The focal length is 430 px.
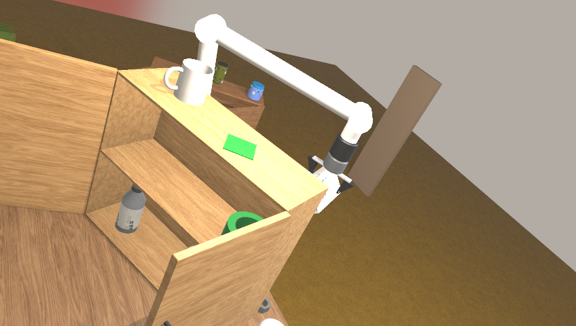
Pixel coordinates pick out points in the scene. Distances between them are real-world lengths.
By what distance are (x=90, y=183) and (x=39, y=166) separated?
4.91 inches

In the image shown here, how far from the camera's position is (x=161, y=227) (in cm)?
125.7

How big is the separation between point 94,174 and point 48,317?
14.23 inches

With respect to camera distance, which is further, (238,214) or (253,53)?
(253,53)

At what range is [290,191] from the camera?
0.859 meters

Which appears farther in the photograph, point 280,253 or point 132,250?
point 132,250

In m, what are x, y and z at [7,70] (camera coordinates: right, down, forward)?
(-0.597, -0.197, 0.909)

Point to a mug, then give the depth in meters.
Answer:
(191, 81), 0.955 meters

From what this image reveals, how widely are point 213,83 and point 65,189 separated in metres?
1.567

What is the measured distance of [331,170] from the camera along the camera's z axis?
1.210 m

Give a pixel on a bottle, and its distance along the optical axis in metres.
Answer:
[130, 210], 1.142 metres

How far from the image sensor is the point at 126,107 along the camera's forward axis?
41.65 inches

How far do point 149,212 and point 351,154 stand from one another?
0.627 meters

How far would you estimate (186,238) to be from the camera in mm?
1229

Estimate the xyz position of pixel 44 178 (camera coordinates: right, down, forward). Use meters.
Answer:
(-0.618, 0.039, 1.085)

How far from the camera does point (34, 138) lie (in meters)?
1.015

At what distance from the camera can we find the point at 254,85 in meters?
2.570

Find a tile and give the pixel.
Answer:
(240, 147)

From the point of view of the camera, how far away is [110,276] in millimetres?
1059
